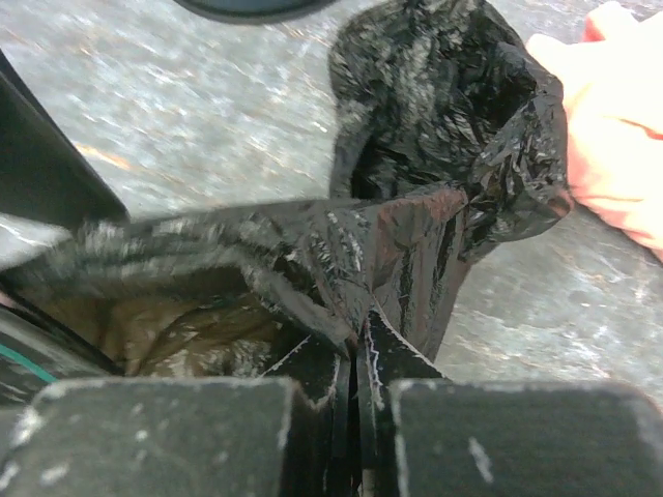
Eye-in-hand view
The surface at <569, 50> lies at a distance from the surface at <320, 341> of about 10.4 inches.
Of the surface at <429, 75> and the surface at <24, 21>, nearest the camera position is the surface at <429, 75>.
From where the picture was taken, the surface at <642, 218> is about 10.8 inches away.
